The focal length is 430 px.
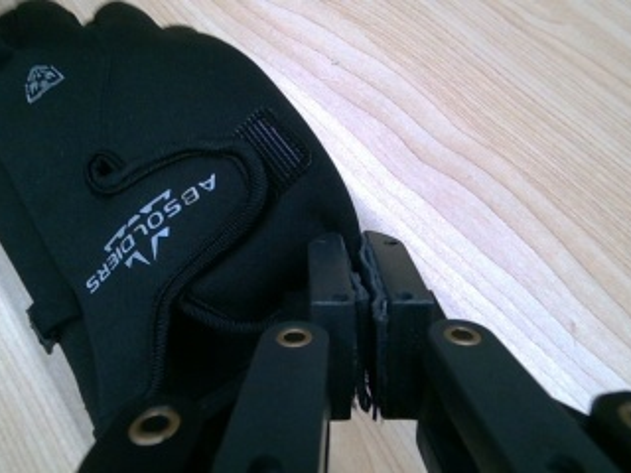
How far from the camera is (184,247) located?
0.098 metres

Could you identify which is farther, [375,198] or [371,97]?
[371,97]

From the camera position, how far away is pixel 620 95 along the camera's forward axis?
222 millimetres

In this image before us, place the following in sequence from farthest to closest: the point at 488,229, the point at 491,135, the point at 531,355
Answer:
the point at 491,135, the point at 488,229, the point at 531,355

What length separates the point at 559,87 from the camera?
0.222 metres

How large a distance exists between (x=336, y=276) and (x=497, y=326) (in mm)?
112

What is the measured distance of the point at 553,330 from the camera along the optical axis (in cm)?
17.1

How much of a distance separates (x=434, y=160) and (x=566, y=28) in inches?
4.90

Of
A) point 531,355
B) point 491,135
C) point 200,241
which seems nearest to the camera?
point 200,241

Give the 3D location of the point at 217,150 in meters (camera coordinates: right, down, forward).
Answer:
(-0.024, -0.021, 0.104)

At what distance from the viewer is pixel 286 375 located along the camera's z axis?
62 mm

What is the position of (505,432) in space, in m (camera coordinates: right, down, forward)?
(0.023, 0.023, 0.051)

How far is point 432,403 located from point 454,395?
13mm

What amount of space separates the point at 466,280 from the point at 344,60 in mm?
129

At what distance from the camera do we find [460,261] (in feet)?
0.596

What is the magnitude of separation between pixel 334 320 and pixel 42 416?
0.135 meters

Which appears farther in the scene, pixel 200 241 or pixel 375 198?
pixel 375 198

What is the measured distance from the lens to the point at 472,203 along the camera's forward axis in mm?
193

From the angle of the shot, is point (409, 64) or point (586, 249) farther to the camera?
point (409, 64)

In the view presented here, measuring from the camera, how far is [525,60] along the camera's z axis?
0.229 meters

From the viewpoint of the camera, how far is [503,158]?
20.3cm

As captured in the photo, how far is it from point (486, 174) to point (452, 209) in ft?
0.087

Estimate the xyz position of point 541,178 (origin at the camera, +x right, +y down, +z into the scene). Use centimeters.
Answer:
(10.6, -2.7, 19.9)
